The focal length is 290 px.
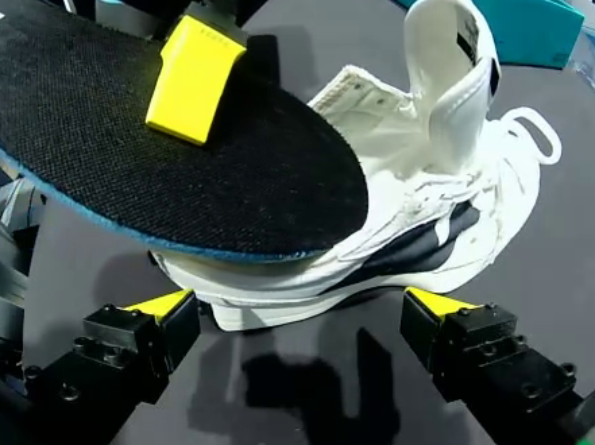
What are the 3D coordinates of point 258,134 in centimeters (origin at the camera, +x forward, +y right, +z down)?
(10.2, -1.5, -3.3)

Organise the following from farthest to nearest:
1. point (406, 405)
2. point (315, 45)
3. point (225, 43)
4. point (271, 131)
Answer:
point (315, 45)
point (406, 405)
point (271, 131)
point (225, 43)

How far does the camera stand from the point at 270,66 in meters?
0.336

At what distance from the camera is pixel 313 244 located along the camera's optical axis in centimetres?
9.9

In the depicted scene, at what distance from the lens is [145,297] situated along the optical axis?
201 mm

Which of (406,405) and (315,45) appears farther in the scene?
(315,45)

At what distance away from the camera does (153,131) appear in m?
0.074

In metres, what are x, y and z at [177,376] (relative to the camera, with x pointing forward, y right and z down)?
(0.171, -0.085, 0.113)

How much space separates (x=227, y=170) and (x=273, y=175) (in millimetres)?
18

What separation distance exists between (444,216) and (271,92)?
0.105 m

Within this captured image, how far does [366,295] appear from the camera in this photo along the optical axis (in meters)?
0.192

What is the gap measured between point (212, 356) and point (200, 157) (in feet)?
0.497

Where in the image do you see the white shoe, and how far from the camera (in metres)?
[402, 205], 0.100 metres

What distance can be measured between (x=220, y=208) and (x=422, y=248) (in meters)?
0.102

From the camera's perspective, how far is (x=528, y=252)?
18.8 cm

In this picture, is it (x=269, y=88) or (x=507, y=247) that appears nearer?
(x=269, y=88)

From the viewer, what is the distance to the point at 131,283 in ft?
0.678

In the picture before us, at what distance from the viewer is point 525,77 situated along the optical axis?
1.005 feet
